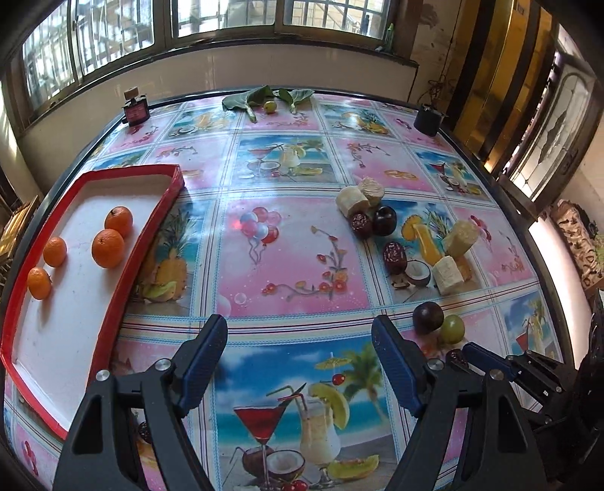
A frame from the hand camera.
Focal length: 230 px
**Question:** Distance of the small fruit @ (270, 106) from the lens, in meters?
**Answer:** Estimated at 0.346 meters.

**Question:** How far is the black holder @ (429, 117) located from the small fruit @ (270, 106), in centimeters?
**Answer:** ~31.2 centimeters

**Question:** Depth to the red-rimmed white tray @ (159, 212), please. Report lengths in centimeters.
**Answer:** About 18.2 centimeters from the camera.

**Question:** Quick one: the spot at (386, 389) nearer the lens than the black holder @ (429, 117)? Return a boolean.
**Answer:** true

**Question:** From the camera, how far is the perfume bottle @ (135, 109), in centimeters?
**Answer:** Roughly 31.9 centimeters.

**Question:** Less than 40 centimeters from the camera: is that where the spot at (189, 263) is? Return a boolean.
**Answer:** true

